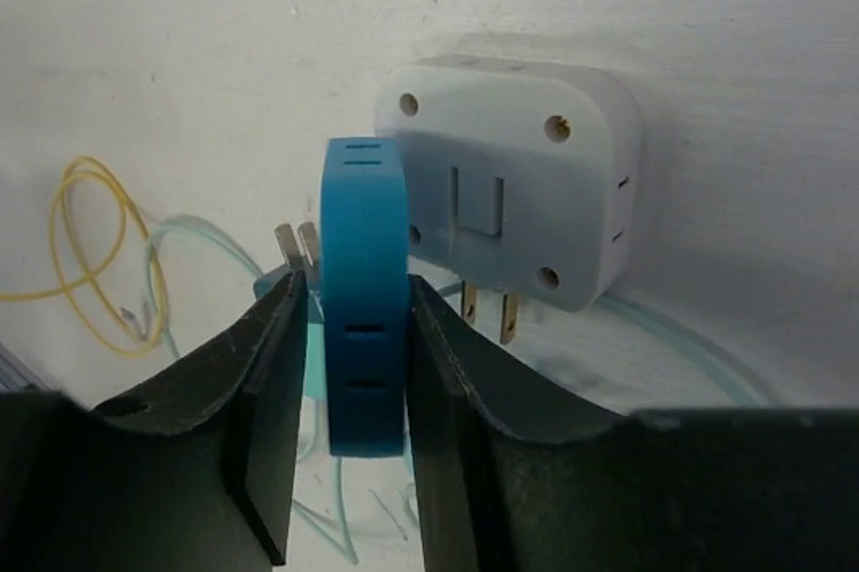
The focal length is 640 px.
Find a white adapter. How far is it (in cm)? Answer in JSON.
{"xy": [522, 150], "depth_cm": 13.8}
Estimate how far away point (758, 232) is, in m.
0.13
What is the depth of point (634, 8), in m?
0.13
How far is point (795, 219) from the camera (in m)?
0.12
